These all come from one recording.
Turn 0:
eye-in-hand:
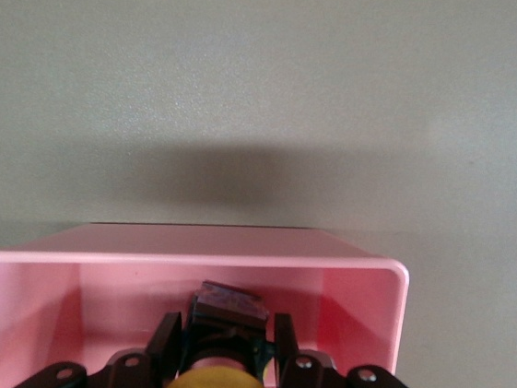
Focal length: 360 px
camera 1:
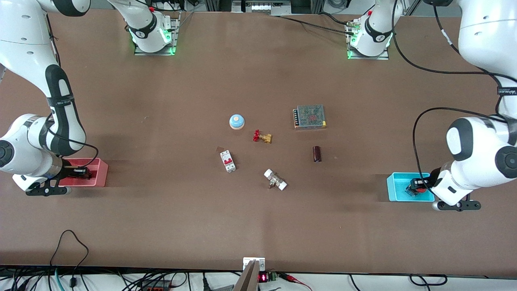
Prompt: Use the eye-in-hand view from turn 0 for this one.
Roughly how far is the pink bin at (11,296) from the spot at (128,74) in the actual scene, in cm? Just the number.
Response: 11.0

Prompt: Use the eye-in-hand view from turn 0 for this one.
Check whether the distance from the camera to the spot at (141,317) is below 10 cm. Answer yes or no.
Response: no

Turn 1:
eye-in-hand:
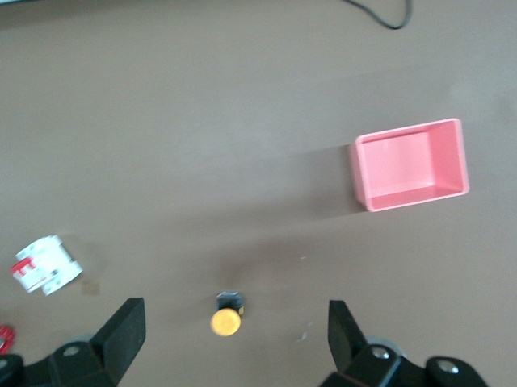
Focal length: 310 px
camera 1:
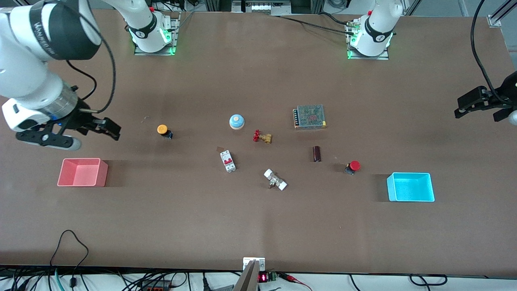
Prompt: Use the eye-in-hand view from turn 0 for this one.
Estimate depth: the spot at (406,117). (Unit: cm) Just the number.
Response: 19.1

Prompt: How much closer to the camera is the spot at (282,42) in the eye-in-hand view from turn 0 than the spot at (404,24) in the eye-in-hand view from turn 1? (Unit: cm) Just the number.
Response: 31.4

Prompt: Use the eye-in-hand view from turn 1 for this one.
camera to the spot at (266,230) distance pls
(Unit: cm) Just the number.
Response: 51.3

